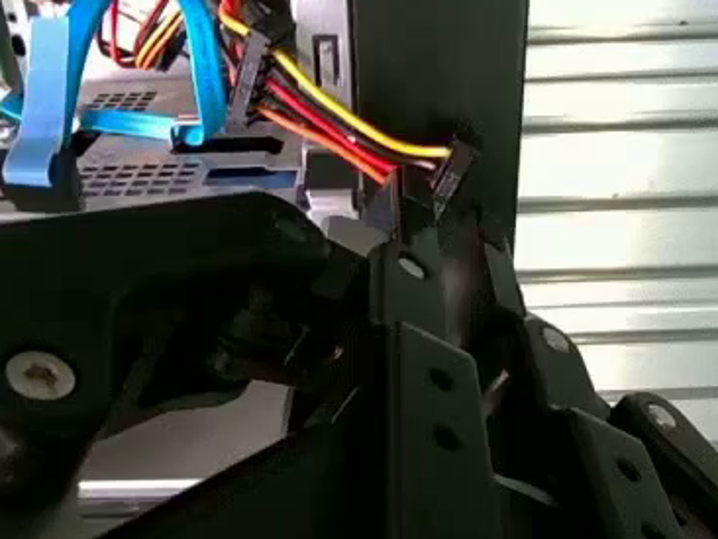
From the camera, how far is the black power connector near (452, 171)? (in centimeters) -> 16.0 centimeters
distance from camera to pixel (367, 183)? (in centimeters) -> 17.9 centimeters
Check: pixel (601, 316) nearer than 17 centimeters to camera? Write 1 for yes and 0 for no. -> 0
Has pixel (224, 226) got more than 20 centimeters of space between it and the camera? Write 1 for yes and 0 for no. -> 0
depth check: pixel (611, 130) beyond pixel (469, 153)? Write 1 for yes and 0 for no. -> 1
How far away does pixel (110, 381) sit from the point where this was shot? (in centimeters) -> 7.5 centimeters
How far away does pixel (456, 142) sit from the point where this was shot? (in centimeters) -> 15.9 centimeters
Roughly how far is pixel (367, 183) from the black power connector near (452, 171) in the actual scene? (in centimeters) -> 2.6 centimeters
